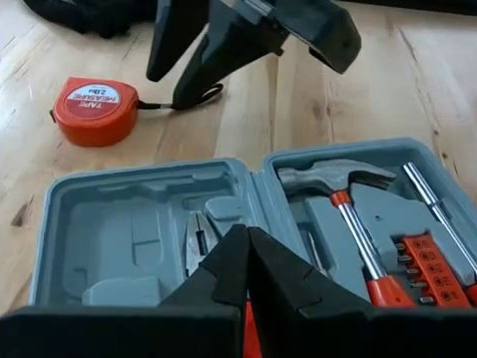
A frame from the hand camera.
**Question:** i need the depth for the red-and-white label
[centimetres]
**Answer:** Approximately 24.2 cm.

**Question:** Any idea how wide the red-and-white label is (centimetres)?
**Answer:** Approximately 4.0 cm.

